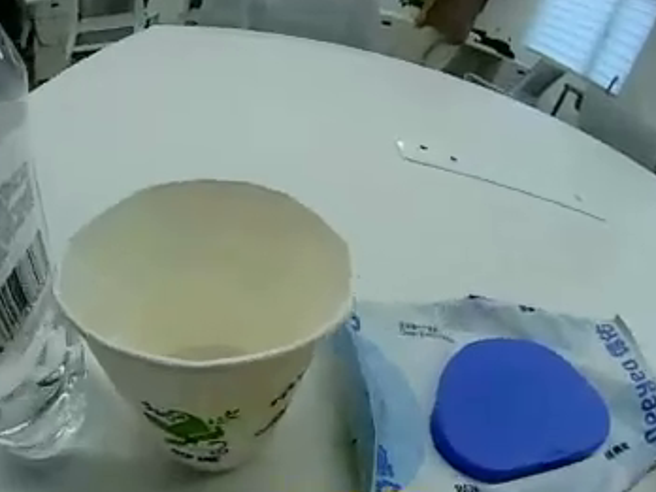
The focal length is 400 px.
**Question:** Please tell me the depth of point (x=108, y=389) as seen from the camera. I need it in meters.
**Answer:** Looks like 0.138m.

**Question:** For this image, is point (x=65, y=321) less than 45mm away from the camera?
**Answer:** no

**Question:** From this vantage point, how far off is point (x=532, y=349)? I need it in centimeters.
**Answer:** Estimated at 18.9cm.

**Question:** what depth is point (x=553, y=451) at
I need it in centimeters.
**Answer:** I'd say 14.2cm.

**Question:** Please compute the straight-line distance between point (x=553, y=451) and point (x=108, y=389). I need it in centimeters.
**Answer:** That's roughly 19.7cm.

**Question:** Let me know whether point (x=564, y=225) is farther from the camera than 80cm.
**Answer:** no

